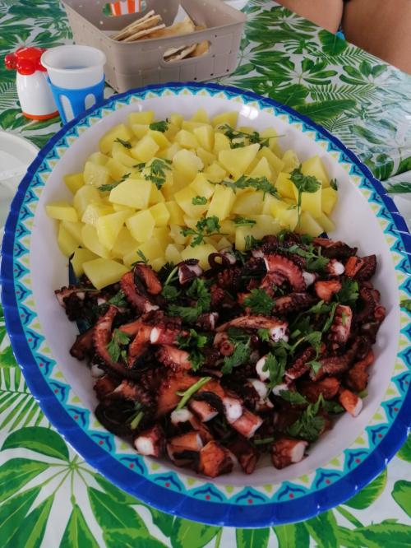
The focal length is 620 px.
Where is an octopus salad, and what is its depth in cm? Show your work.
Location: (231, 350)
Opposite edges: (93, 378), (381, 321)
Size in pixels = √((381 - 93)² + (378 - 321)²) = 294 px
Actual size ≈ 22.4 cm
Depth = focal length · actual size / size in pixels = 620 · 22.4 / 294 = 47.2 cm
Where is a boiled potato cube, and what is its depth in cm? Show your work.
Location: (103, 271)
Opposite edges: (84, 271), (127, 271)
Size in pixels = 127 - 84 = 43 px
Actual size ≈ 3.8 cm
Depth = focal length · actual size / size in pixels = 620 · 3.8 / 43 = 54.8 cm
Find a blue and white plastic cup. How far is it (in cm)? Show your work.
Location: (75, 77)
Opposite edges: (72, 45), (77, 115)
Size in pixels = √((77 - 72)² + (115 - 45)²) = 70 px
Actual size ≈ 7.3 cm
Depth = focal length · actual size / size in pixels = 620 · 7.3 / 70 = 64.7 cm
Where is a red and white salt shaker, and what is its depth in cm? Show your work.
Location: (32, 83)
Opposite edges: (20, 48), (44, 119)
Size in pixels = √((44 - 20)² + (119 - 48)²) = 75 px
Actual size ≈ 8.4 cm
Depth = focal length · actual size / size in pixels = 620 · 8.4 / 75 = 69.4 cm
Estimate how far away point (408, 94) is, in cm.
82.1
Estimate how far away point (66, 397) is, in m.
0.439
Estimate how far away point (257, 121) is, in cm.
68.2
